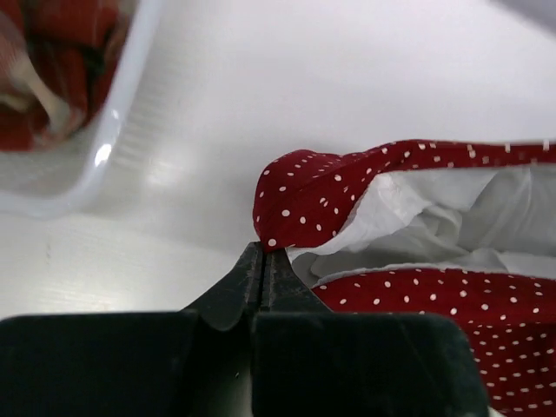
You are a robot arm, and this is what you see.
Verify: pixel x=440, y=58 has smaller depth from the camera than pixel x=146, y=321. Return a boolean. false
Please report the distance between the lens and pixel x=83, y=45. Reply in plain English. The picture puts pixel x=83, y=45 at a depth of 0.247 meters.
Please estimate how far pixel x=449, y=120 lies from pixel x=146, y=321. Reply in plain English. Between pixel x=449, y=120 and pixel x=146, y=321, the distance is 0.458 meters.
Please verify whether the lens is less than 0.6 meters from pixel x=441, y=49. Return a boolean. true
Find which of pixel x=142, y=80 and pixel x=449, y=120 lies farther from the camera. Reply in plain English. As for pixel x=142, y=80 and pixel x=449, y=120, the farther away is pixel x=449, y=120.
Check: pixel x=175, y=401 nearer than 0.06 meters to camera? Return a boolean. true
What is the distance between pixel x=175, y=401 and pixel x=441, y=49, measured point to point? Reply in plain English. Pixel x=175, y=401 and pixel x=441, y=49 are 0.478 meters apart.
